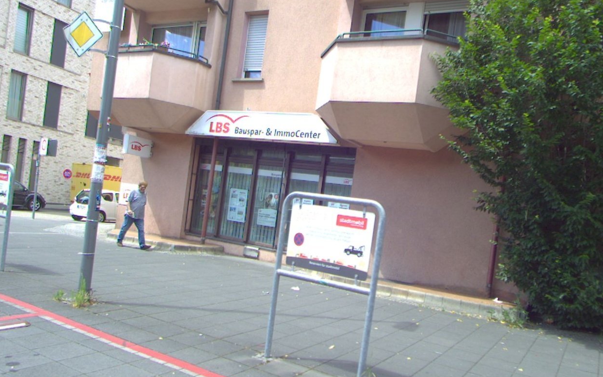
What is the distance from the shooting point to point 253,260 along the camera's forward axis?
12.2 metres

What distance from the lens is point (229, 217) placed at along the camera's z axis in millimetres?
13157

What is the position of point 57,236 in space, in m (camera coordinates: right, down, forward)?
(-6.38, 1.24, 12.83)

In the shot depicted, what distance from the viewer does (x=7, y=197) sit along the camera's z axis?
7733 millimetres

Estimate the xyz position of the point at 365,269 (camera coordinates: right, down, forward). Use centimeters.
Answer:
(58, 71, 424)

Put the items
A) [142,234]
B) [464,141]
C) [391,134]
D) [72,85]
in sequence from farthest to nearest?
[72,85]
[142,234]
[391,134]
[464,141]

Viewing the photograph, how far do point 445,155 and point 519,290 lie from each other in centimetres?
298

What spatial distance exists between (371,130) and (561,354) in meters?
5.26

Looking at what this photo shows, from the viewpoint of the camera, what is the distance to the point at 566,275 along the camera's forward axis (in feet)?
22.8

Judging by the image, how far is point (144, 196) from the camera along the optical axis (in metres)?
12.1

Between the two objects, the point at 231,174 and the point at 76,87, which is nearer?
the point at 231,174

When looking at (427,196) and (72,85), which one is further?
(72,85)

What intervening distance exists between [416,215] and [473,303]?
7.78 ft

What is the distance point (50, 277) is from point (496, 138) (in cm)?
744

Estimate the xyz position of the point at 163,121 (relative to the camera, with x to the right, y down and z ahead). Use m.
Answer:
(-3.51, -1.62, 12.68)

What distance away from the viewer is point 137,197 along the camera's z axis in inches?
469

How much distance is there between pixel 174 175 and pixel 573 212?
1041 centimetres

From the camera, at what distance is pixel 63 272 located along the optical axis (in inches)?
315

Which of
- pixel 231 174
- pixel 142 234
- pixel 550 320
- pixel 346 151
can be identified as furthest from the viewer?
pixel 231 174

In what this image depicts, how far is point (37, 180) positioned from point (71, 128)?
3588mm

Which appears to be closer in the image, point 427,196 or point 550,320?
point 550,320

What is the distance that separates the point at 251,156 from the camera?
1297cm

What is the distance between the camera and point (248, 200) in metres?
12.7
